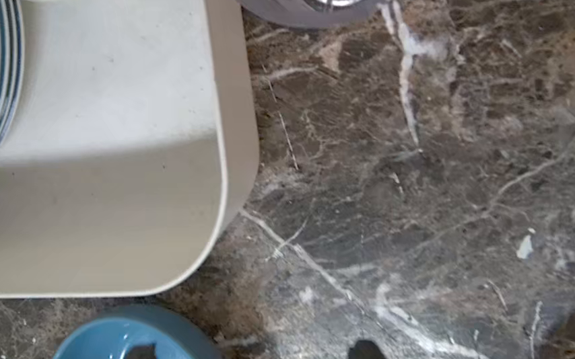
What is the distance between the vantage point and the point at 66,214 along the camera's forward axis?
293 millimetres

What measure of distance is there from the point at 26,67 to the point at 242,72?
0.16 meters

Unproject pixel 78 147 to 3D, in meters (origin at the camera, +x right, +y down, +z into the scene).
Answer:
(-0.135, -0.020, 0.281)

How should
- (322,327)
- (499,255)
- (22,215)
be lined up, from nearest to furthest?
(499,255), (322,327), (22,215)

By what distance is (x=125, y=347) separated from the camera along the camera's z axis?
28.6 cm

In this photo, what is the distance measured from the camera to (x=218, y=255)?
27.6cm

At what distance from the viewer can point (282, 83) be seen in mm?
247

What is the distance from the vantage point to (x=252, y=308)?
277 mm

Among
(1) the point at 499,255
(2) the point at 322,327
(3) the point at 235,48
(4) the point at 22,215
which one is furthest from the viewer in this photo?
(4) the point at 22,215

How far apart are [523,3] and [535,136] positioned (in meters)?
0.06

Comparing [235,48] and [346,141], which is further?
[346,141]

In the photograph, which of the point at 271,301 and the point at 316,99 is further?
the point at 271,301

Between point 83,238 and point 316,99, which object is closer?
point 316,99

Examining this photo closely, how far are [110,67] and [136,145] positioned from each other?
0.05 m

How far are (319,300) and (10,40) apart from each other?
224 mm

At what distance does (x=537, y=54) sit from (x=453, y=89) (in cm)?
4.0

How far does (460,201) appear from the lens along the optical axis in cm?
23.8

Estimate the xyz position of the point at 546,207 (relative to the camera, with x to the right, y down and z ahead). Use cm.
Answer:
(12.2, 1.0, 23.0)

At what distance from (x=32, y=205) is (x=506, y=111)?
29.1cm

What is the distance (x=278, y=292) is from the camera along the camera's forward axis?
271 millimetres

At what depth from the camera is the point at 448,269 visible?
0.25m

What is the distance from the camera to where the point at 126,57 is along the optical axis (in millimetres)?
261

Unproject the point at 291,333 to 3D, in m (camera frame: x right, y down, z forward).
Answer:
(0.001, 0.080, 0.274)
